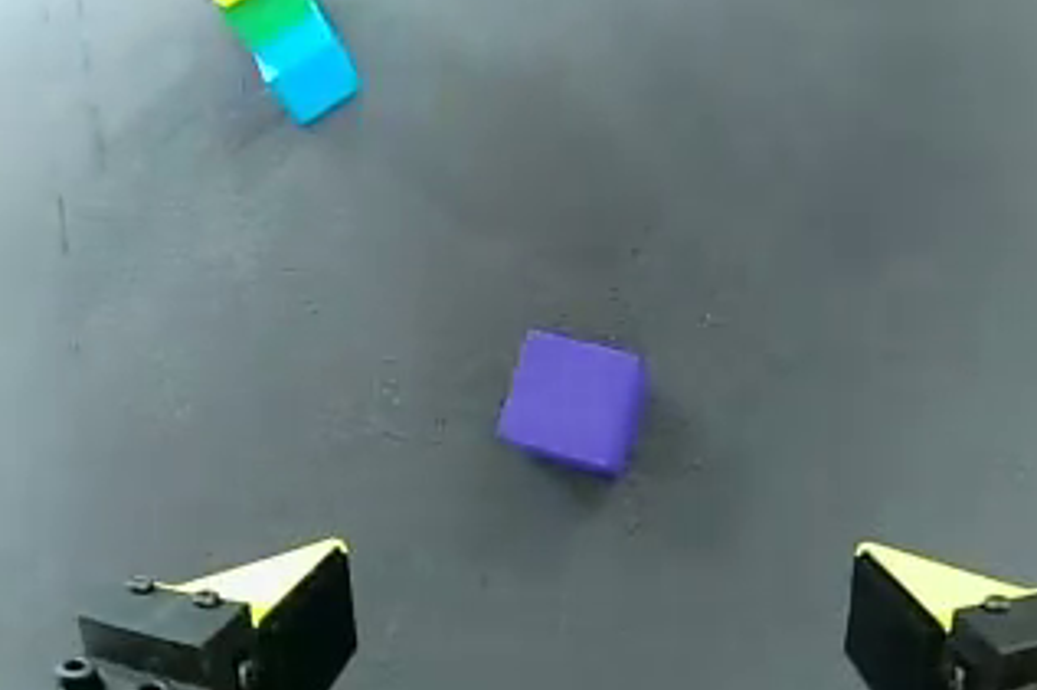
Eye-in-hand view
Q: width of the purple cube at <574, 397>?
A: Looks like 3.4 cm.
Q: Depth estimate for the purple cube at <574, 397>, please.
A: 17.3 cm from the camera.
